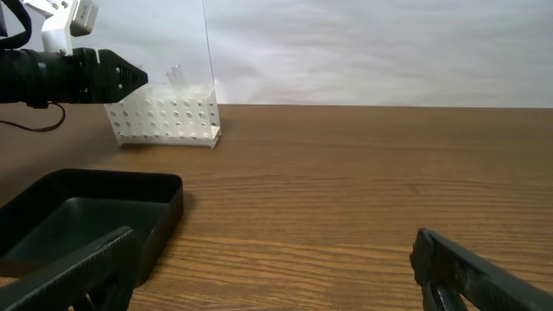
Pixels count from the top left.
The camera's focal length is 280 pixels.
What is the remaining forward travel for the fingers to reach the black plastic tray seen at x=79, y=203?
21.8 cm
What is the remaining forward travel for the fingers to reach the white perforated rack seen at x=166, y=115?
36.5 cm
Left or right of the claw is the white perforated rack seen at x=166, y=115?
Left
